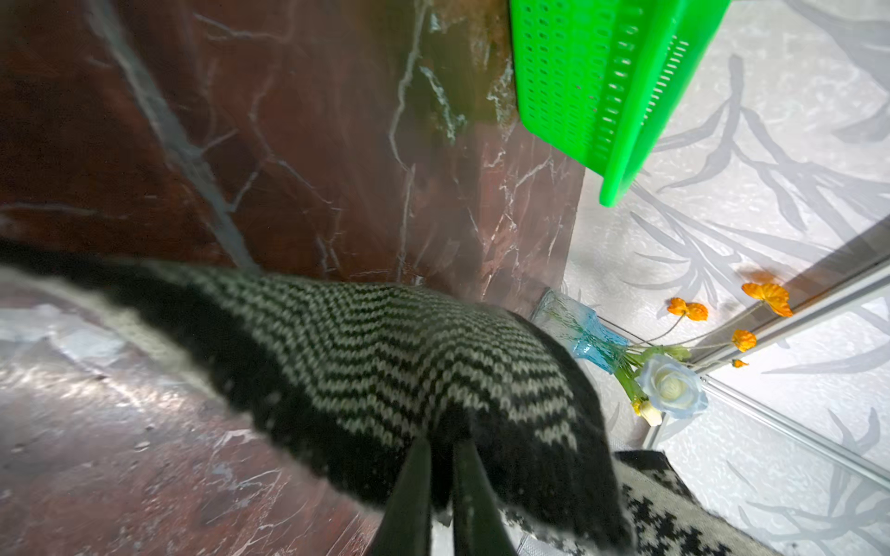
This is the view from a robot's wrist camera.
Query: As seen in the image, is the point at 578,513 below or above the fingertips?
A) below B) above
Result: A
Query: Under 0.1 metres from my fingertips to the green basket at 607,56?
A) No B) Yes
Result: A
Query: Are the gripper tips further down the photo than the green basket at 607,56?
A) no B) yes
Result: B
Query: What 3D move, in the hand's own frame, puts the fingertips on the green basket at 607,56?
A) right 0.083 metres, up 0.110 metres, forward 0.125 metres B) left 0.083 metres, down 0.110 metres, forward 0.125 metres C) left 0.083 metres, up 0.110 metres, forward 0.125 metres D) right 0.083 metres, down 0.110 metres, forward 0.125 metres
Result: A
